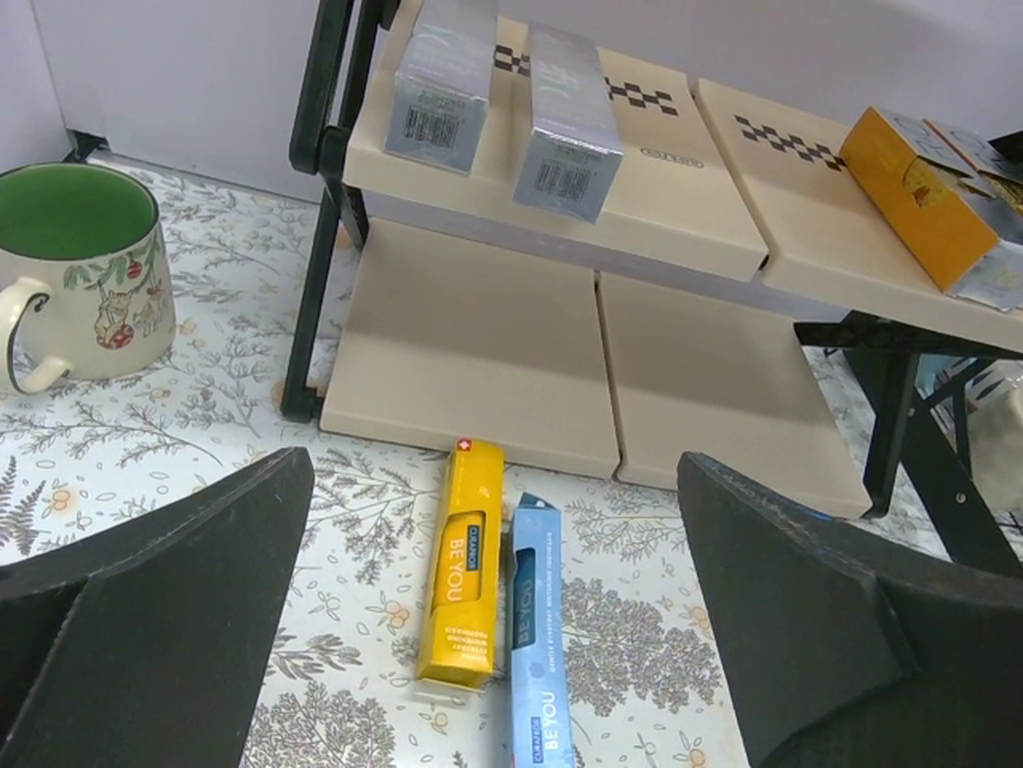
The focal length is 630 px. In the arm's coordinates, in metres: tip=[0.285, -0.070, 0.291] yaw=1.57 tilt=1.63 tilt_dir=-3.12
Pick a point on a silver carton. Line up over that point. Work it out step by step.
Silver carton: pixel (441, 79)
Where the gripper would land: (350, 751)
Offset right in the picture ≈ -0.029 m, ignoring height (the point only appears right of the landing spot because of the viewpoint)
Offset up in the picture ≈ 0.200 m
Picture right, in the arm's axes = (cos(yaw), sin(yaw)) = (cos(1.57), sin(1.57)) = (0.001, 1.000)
Picture up, in the arm's axes = (-sin(yaw), cos(yaw)) = (-1.000, 0.001)
Move = offset right × picture right + offset up × picture up = -0.029 × (0.001, 1.000) + 0.200 × (-1.000, 0.001) = (-0.200, -0.029) m
Target = tip + move = (0.285, -0.070) + (-0.200, -0.029) = (0.085, -0.099) m
Length of the move = √((-0.200)² + (-0.029)²) = 0.202 m
Lined up already (within 0.02 m)? 0.202 ≥ 0.02, so no
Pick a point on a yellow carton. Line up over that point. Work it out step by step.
Yellow carton: pixel (459, 616)
Where the gripper would land: (350, 751)
Offset right in the picture ≈ 0.048 m
Offset up in the picture ≈ 0.067 m
Picture right, in the arm's axes = (cos(yaw), sin(yaw)) = (cos(1.57), sin(1.57)) = (0.001, 1.000)
Picture up, in the arm's axes = (-sin(yaw), cos(yaw)) = (-1.000, 0.001)
Move = offset right × picture right + offset up × picture up = 0.048 × (0.001, 1.000) + 0.067 × (-1.000, 0.001) = (-0.067, 0.048) m
Target = tip + move = (0.285, -0.070) + (-0.067, 0.048) = (0.218, -0.022) m
Length of the move = √((-0.067)² + 0.048²) = 0.082 m
Lined up already (within 0.02 m)? 0.082 ≥ 0.02, so no
